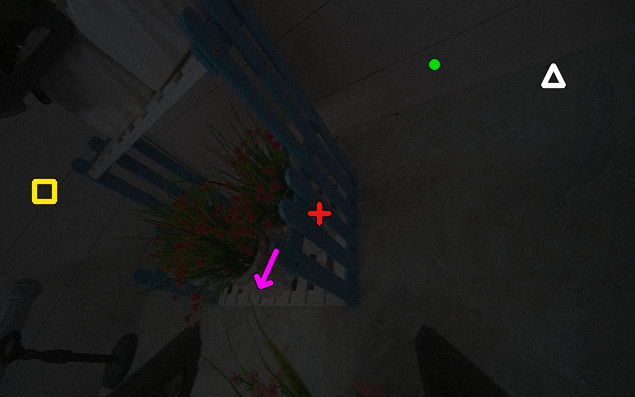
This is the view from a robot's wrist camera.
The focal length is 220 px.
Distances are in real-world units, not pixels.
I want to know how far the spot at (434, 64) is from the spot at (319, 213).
30.3 centimeters.
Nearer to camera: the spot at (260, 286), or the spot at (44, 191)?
The spot at (260, 286).
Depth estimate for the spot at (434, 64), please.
35.4 centimeters.
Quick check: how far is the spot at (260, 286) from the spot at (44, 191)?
70.9 centimeters.
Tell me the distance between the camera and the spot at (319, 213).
26.9 centimeters.
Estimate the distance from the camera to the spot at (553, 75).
28.7 centimeters.
